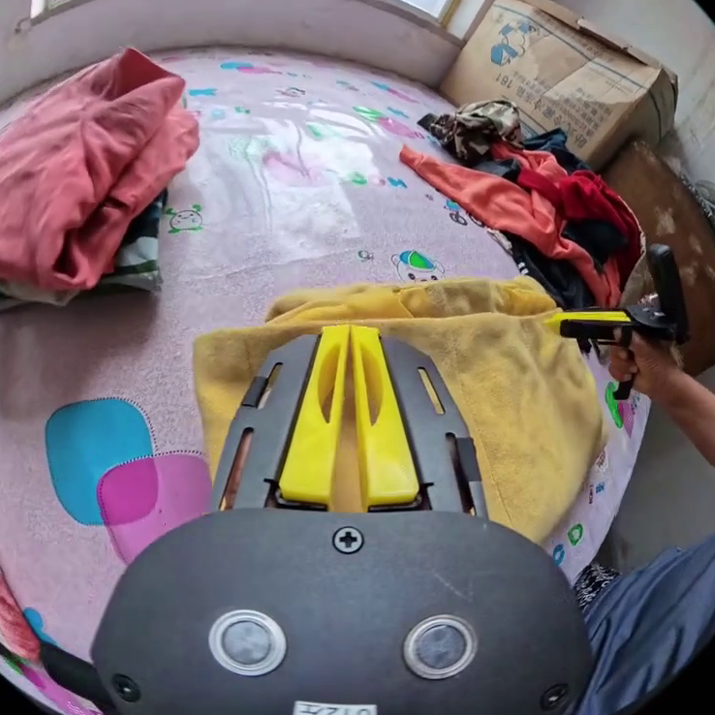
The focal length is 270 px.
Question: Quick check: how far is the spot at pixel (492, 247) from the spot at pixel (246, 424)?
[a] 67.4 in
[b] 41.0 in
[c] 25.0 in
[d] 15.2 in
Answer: c

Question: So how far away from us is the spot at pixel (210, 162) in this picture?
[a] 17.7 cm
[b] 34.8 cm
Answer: b

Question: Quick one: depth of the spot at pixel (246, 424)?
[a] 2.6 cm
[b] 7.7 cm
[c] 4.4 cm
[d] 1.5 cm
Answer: b

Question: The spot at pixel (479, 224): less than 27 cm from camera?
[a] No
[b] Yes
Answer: a

